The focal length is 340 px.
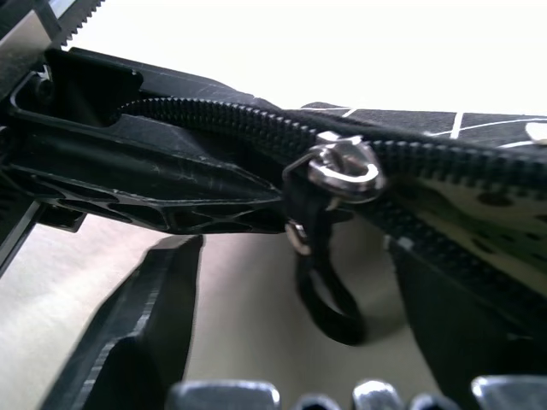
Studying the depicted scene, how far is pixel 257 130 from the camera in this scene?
0.065m

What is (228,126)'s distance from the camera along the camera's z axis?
0.220ft

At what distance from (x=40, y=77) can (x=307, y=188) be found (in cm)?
6.4

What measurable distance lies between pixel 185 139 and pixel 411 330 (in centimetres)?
7.3

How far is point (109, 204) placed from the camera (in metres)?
0.078

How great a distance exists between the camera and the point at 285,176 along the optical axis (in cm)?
6.6

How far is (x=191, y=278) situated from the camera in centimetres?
8.1

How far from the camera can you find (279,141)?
2.55 inches

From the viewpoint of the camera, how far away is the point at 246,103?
66 millimetres

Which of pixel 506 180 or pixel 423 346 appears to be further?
pixel 423 346

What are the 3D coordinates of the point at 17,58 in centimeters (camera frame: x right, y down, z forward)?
(-5.1, -3.0, 6.7)

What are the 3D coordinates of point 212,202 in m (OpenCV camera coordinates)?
(-0.012, -0.001, 0.071)

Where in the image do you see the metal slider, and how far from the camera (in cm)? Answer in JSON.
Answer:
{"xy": [342, 171], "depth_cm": 5.9}

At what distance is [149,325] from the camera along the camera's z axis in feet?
0.198

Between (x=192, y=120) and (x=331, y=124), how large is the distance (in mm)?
28

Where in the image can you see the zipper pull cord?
(329, 299)
